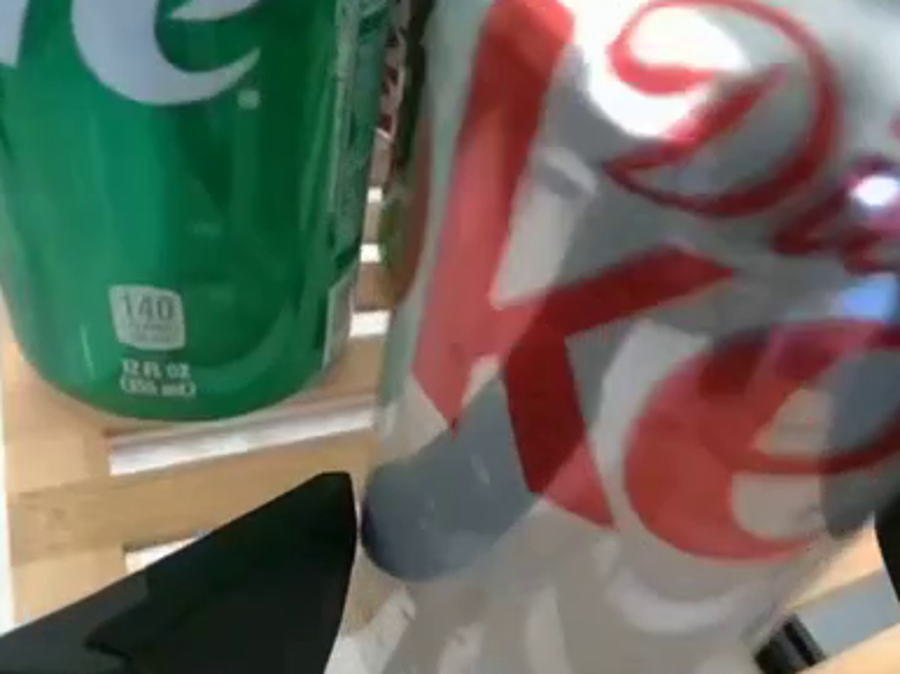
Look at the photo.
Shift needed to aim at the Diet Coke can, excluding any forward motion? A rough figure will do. right: 0.01 m and up: 0.05 m
